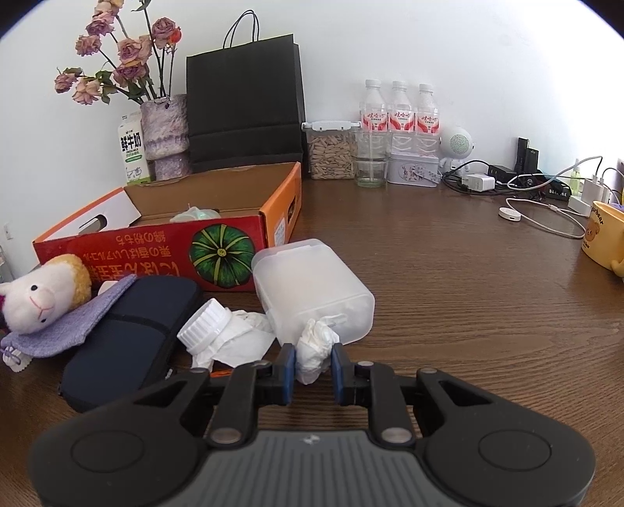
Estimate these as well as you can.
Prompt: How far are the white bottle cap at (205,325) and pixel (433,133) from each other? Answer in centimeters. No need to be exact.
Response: The distance is about 63 cm.

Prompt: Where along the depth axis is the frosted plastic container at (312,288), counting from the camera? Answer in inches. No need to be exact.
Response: 6 in, roughly.

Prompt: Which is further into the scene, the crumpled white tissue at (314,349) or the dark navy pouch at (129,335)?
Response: My answer is the dark navy pouch.

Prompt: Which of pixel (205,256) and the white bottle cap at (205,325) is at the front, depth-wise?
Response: Pretty sure it's the white bottle cap at (205,325).

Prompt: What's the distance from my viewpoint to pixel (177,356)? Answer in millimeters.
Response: It's about 185 mm away.

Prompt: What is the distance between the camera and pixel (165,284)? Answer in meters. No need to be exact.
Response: 0.22 m, roughly.

